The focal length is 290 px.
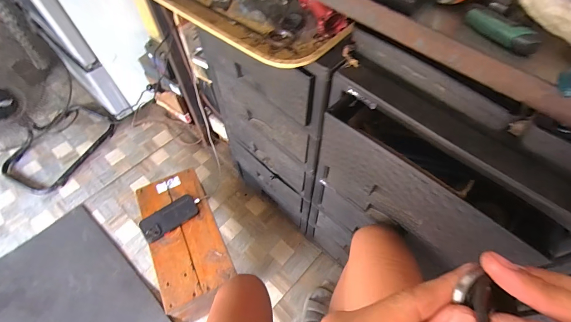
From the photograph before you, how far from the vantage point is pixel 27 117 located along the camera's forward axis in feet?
3.830

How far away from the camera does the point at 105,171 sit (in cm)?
129.2

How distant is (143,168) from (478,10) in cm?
128.9

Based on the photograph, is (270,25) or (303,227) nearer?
(270,25)

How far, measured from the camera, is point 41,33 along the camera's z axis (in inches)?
49.04

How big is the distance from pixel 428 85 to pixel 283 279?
0.829 meters

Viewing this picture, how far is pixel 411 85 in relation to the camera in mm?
413

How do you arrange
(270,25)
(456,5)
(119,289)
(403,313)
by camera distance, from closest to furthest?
1. (403,313)
2. (456,5)
3. (270,25)
4. (119,289)

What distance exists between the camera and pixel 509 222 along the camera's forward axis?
44.9cm

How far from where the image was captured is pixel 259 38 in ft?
1.534

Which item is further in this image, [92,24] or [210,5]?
[92,24]

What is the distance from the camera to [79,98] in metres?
1.393

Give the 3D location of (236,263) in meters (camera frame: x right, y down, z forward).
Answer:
(-0.177, 0.366, 1.060)

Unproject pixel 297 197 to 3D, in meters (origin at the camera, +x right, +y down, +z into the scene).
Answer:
(0.037, 0.109, 0.879)

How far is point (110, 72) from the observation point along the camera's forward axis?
121.6cm

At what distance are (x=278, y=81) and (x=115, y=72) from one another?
1.012 meters

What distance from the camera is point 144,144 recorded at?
1330 mm

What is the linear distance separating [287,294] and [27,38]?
4.692 feet

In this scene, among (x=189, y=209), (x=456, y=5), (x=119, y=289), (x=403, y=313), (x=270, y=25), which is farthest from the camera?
(x=119, y=289)

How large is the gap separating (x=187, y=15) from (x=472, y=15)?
395 mm

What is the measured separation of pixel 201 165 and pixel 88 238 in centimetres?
48.8

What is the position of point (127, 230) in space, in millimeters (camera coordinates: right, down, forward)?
(-595, 263, 1111)

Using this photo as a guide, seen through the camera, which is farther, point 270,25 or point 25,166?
point 25,166
